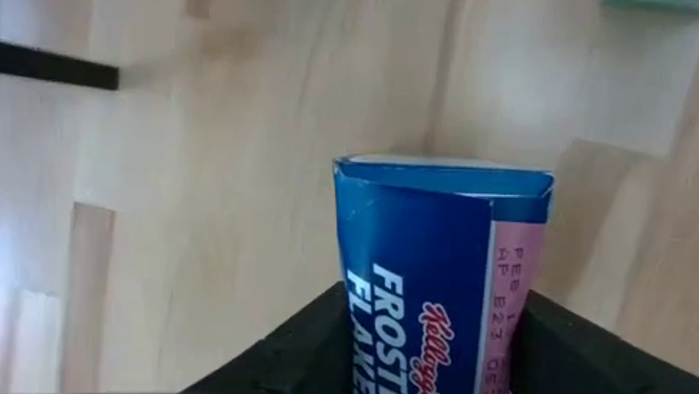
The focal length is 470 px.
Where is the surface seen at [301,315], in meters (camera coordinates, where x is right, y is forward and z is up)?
(-0.009, 0.085, -0.022)

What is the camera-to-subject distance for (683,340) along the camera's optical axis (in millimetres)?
191

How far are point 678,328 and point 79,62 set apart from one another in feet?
0.93

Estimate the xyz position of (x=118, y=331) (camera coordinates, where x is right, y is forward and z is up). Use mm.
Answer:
(-117, 241, -69)

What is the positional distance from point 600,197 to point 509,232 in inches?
5.56

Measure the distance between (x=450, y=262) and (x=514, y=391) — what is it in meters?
0.03

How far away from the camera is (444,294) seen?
0.08 metres

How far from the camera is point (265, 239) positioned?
221 mm

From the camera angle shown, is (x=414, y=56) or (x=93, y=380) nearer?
(x=414, y=56)

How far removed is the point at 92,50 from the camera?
22.4cm

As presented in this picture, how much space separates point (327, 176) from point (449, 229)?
139mm

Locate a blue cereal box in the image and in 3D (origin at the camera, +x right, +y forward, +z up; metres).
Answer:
(423, 314), at (0.013, 0.081, -0.021)

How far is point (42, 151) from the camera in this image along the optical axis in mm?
235

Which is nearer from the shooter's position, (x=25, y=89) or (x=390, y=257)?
(x=390, y=257)

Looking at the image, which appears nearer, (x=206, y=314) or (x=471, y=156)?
(x=471, y=156)

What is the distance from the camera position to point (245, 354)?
70 millimetres

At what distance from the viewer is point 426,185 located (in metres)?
0.08

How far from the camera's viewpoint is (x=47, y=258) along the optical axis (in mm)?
242
